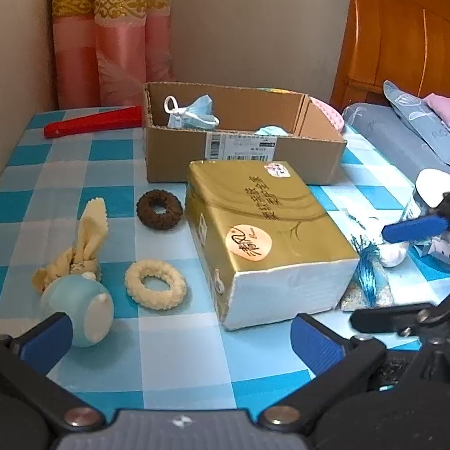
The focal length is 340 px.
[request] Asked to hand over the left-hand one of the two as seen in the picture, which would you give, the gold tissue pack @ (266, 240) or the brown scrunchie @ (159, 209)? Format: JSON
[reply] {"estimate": "the brown scrunchie"}
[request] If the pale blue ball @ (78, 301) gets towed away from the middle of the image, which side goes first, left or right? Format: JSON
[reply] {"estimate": "left"}
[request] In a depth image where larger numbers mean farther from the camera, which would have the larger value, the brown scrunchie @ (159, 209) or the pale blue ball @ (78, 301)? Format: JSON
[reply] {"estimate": "the brown scrunchie"}
